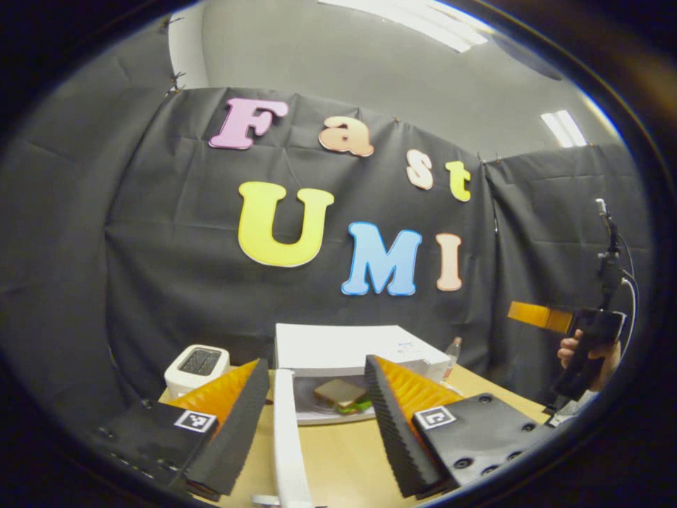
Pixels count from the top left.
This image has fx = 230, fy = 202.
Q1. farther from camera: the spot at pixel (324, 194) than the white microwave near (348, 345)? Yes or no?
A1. Yes

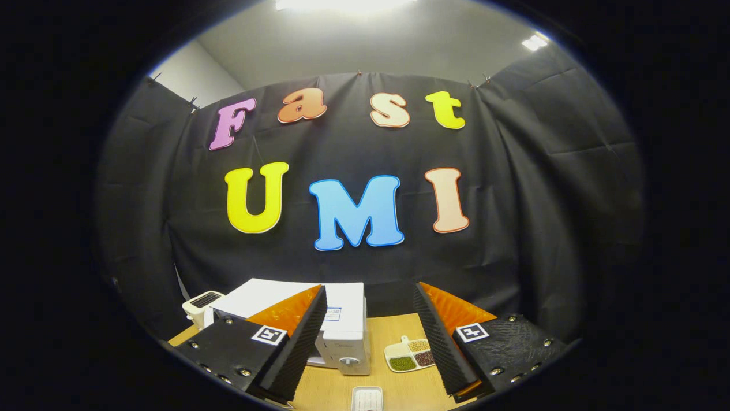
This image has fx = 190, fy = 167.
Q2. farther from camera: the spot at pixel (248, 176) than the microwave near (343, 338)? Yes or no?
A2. Yes

